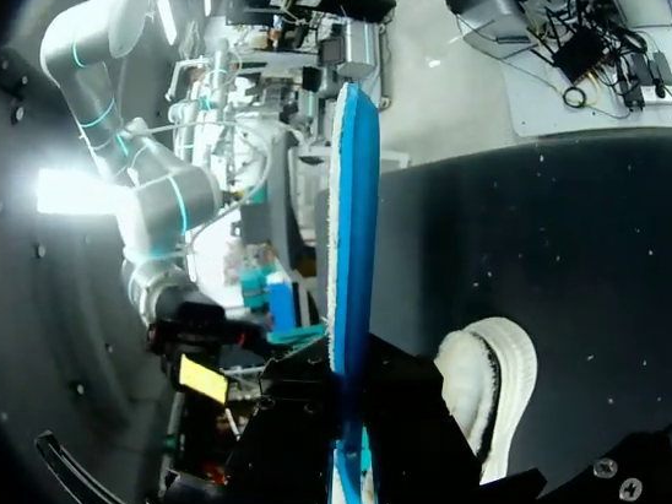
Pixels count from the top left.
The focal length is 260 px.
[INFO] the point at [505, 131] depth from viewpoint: 76.7 cm.
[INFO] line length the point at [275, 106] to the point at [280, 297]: 299.7 cm.
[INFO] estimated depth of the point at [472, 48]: 77.8 cm.
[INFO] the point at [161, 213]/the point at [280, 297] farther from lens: The point at [280, 297].
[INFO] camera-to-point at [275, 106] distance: 327.7 cm.
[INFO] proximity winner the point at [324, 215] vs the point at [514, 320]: The point at [514, 320].
